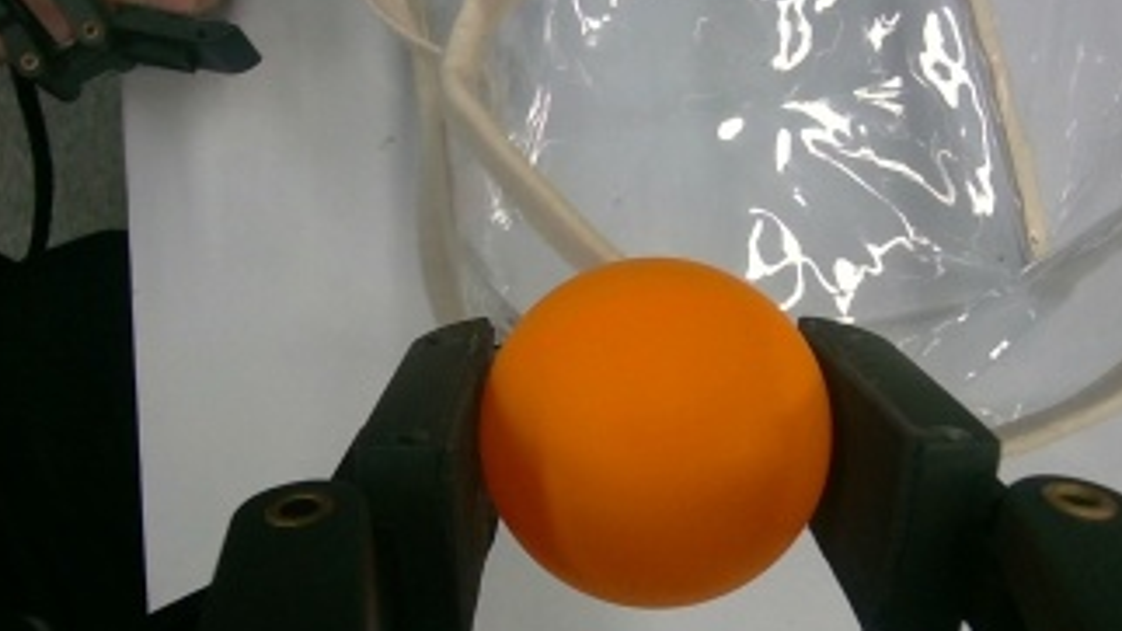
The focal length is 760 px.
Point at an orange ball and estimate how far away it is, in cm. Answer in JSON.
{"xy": [656, 434], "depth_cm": 8.5}
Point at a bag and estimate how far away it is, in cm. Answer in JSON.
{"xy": [973, 158], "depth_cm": 31.7}
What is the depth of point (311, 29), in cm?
35.7
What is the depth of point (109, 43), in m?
0.252
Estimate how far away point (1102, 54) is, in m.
0.313
